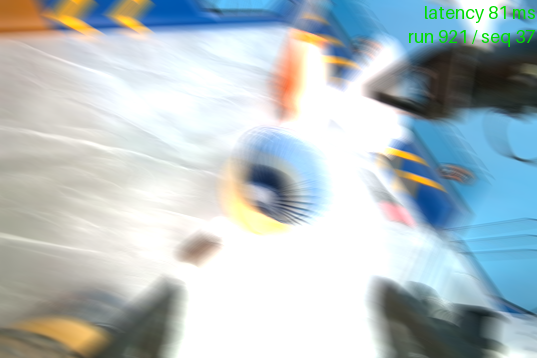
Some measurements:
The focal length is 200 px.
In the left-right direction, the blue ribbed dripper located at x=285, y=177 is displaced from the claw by 1 centimetre right.
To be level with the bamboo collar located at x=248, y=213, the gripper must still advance 12 centimetres.
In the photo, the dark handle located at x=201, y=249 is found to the left of the gripper.
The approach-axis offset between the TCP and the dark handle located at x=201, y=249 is 12 centimetres.
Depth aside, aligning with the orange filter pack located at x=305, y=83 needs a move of 6 centimetres right and 6 centimetres up.
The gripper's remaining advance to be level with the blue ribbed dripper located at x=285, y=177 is 16 centimetres.
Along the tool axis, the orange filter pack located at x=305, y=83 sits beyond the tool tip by 37 centimetres.
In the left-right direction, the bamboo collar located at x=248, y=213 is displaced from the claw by 3 centimetres left.
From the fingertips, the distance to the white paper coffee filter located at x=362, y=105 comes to 27 centimetres.
